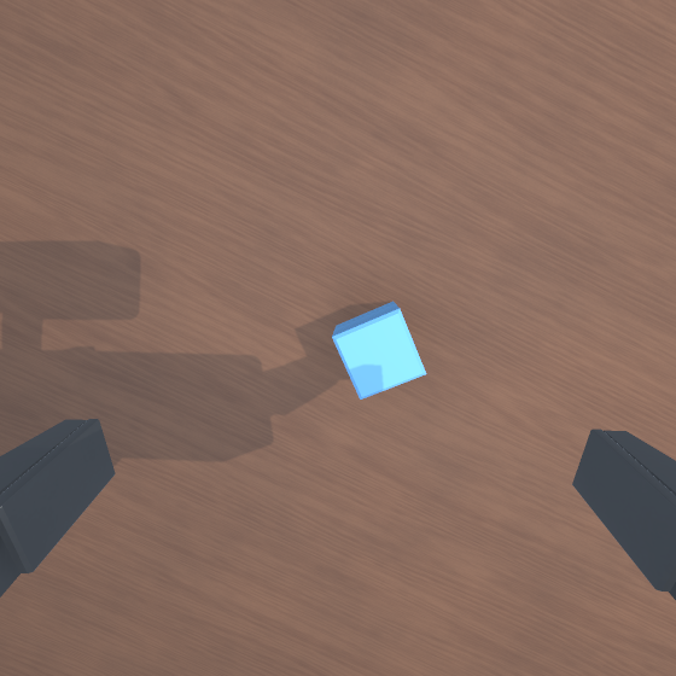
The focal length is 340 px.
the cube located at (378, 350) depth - 134 mm
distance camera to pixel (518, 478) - 173 mm
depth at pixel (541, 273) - 151 mm
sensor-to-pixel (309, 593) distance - 196 mm
